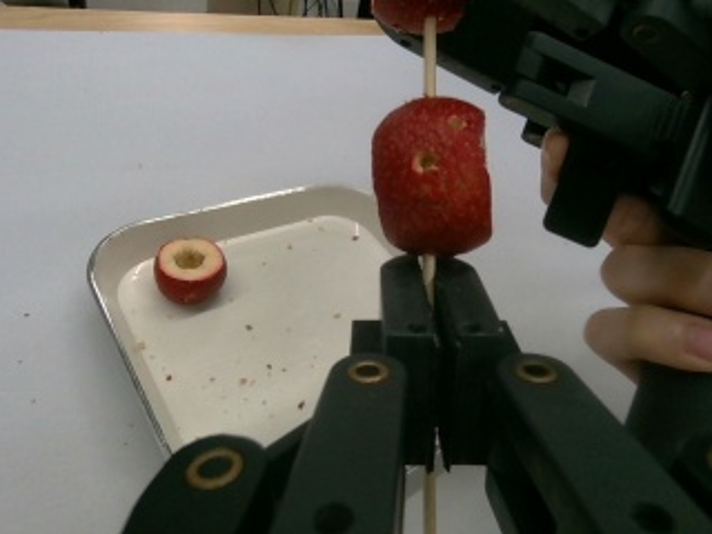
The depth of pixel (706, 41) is 8.5 cm.
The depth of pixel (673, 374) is 12.0 cm.
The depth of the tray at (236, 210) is 24.1 cm.
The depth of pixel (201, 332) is 20.2 cm.
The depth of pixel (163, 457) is 16.6 cm.
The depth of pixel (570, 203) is 14.3 cm.
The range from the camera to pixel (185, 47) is 39.4 cm.
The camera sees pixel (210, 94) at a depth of 34.9 cm.
